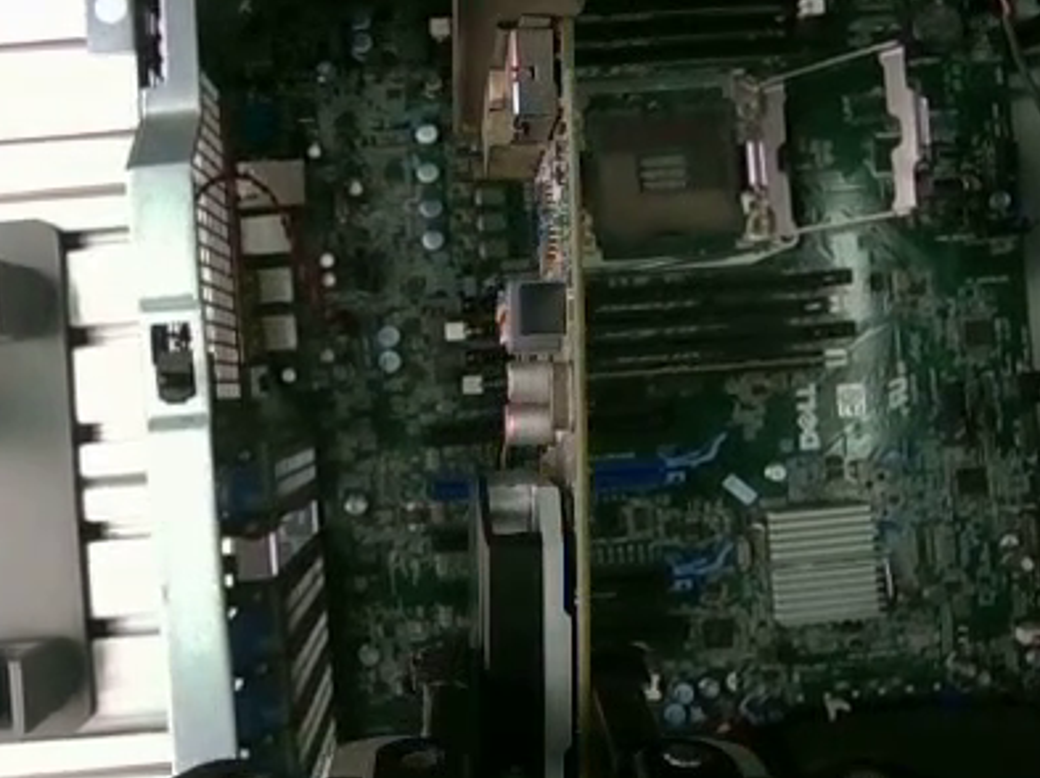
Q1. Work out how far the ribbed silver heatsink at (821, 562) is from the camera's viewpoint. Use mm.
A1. 406

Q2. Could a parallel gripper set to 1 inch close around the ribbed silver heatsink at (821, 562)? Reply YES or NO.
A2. NO

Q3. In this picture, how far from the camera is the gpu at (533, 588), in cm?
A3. 14.5

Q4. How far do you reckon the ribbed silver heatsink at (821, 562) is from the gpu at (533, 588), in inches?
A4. 11.5

